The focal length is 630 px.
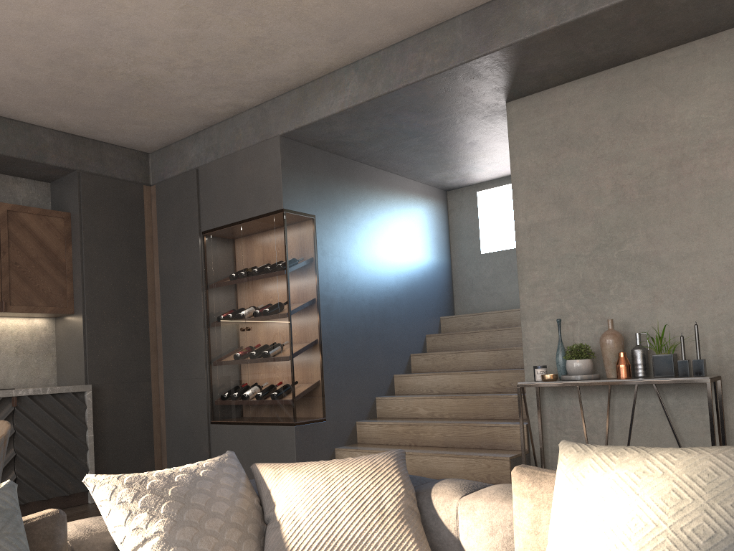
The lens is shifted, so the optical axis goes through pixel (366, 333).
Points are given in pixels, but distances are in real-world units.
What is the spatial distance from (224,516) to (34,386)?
14.3ft

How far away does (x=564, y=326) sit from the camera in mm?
4161

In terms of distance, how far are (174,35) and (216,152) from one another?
1433 millimetres

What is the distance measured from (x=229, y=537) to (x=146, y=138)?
4.66 meters

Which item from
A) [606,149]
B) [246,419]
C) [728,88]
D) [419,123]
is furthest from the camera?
[246,419]

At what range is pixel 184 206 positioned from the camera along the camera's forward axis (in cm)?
550

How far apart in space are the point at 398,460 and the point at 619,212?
2660 mm

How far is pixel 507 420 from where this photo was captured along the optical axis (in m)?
4.60

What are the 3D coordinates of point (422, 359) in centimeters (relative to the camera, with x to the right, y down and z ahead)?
(51, 24, 584)

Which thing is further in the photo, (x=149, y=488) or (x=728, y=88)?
(x=728, y=88)

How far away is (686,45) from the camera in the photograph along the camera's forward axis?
146 inches

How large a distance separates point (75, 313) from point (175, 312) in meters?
0.80

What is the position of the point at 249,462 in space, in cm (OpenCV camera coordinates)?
(-92, 102, 499)

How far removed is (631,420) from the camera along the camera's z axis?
11.7 ft

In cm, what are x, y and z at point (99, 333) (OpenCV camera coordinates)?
(-225, 0, 534)

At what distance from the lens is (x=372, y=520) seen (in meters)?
1.82

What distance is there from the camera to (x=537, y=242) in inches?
168

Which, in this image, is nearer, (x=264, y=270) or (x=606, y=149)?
(x=606, y=149)

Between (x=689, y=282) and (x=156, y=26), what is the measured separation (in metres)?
3.48

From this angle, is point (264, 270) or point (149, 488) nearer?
point (149, 488)

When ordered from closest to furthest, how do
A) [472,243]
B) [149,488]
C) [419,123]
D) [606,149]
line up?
[149,488], [606,149], [419,123], [472,243]

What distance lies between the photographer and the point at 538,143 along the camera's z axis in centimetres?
427

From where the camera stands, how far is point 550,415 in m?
4.22
